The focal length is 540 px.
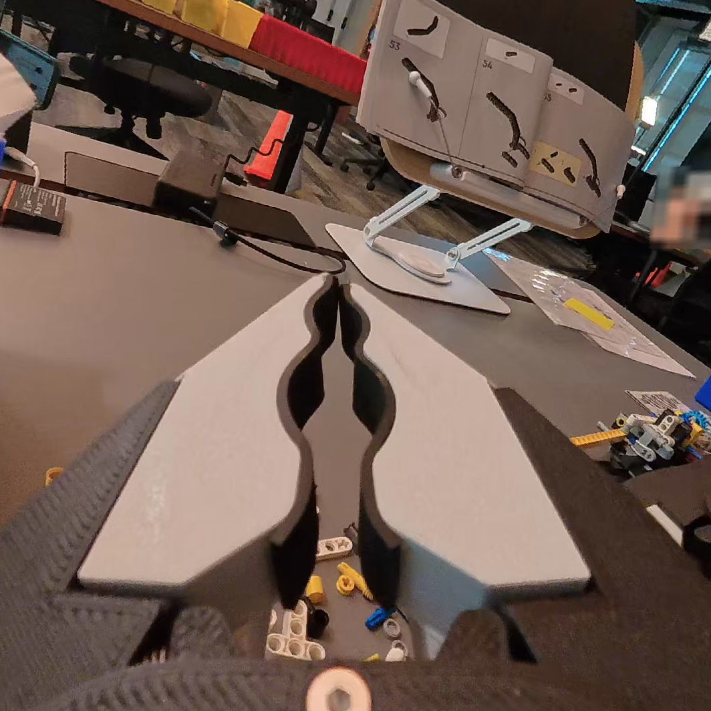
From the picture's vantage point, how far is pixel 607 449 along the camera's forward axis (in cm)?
47.4

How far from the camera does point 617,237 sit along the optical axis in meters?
3.095

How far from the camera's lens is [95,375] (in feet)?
0.941

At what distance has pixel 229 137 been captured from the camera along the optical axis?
3.895 m

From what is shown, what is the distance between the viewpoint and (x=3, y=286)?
316 mm

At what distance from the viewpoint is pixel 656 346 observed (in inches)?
34.09

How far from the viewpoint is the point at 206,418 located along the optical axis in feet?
0.290

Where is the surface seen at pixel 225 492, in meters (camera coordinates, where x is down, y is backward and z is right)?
(0.019, -0.076, -0.018)

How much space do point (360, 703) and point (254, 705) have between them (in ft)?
0.033

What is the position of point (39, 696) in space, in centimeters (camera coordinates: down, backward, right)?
(3.4, -5.5, -3.2)

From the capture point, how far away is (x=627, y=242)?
3053 millimetres

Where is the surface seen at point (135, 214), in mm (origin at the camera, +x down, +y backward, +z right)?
(-127, -472, -196)

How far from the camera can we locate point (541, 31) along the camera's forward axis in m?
0.523
